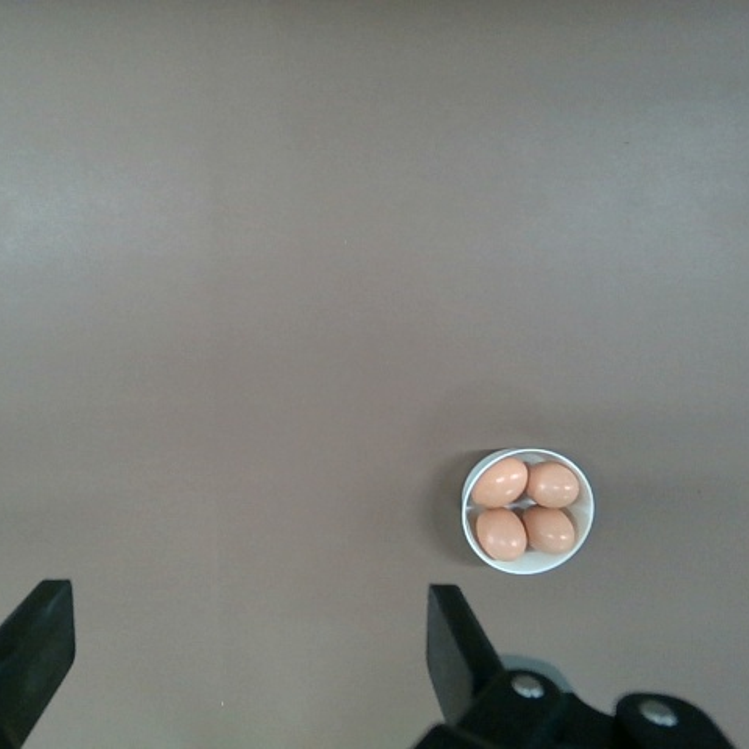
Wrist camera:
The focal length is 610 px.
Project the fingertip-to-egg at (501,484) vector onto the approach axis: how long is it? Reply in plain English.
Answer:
The approach-axis offset between the TCP and the egg at (501,484) is 36.7 cm.
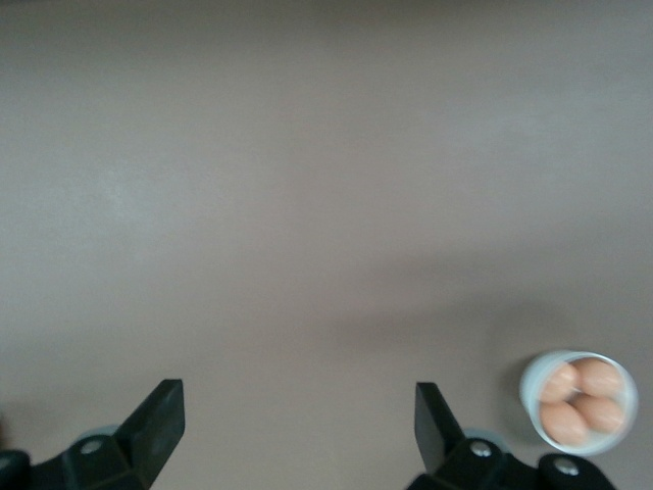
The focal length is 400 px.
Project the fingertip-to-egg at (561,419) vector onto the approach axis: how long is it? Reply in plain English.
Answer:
The approach-axis offset between the TCP and the egg at (561,419) is 26.5 cm.
